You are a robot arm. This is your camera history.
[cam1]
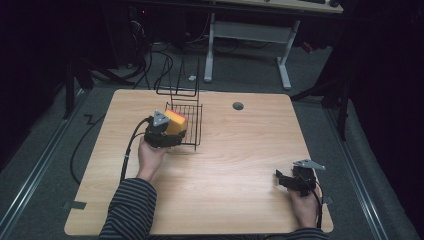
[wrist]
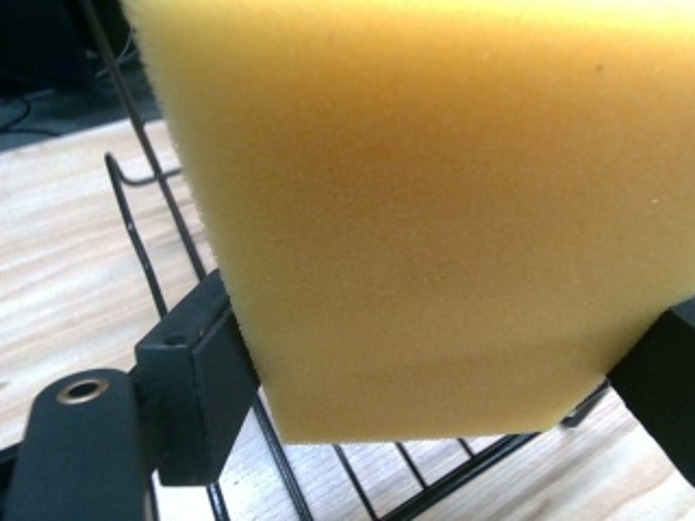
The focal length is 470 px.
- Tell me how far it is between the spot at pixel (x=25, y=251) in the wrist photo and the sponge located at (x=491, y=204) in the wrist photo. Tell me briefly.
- Close to 0.281 m.
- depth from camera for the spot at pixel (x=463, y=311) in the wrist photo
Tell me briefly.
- About 0.061 m.
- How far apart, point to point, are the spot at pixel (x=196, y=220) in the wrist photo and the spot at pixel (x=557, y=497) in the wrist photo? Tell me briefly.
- 0.220 m
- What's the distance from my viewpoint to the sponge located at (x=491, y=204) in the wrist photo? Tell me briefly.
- Its depth is about 0.046 m.
